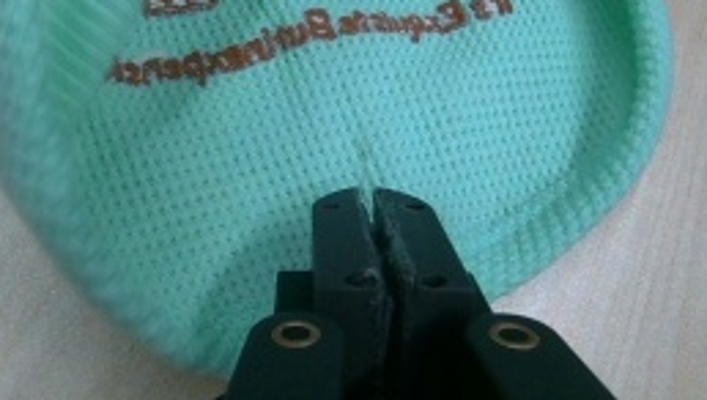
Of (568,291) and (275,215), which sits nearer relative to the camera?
(275,215)

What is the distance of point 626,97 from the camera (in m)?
0.14

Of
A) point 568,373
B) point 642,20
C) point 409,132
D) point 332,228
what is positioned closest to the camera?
point 568,373

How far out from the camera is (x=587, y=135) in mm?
123

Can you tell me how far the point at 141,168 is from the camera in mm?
96

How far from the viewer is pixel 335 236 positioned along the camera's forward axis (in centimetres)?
8.5

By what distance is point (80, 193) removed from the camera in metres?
0.09

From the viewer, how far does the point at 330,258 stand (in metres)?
0.08

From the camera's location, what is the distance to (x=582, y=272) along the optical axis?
12.7 cm

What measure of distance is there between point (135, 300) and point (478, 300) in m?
0.05

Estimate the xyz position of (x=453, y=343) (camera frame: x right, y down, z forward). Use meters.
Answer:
(0.012, 0.018, 0.074)

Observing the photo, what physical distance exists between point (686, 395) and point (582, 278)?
3.0 cm

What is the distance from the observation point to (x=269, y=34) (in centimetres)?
11.0

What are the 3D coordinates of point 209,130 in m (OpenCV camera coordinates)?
(-0.025, -0.012, 0.100)

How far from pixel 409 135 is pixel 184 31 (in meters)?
0.04

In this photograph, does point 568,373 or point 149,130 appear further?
point 149,130

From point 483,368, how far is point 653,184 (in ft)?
0.30

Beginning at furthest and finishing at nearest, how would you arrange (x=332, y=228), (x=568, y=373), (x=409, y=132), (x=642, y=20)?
(x=642, y=20)
(x=409, y=132)
(x=332, y=228)
(x=568, y=373)

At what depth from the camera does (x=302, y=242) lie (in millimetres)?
98

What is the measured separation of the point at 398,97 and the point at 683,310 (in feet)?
0.25

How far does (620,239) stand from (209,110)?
90mm

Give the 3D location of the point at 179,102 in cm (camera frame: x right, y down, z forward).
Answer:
(-3.0, -1.7, 10.1)

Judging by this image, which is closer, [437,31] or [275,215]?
[275,215]
